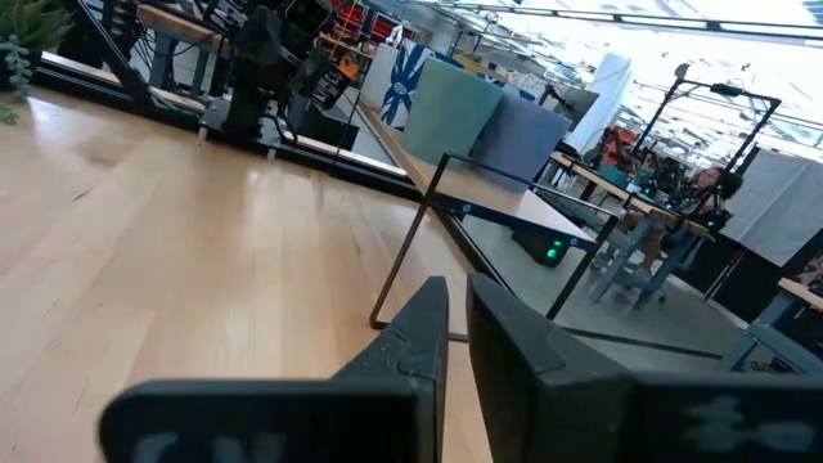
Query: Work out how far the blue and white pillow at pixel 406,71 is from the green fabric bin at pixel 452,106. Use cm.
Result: 11.5
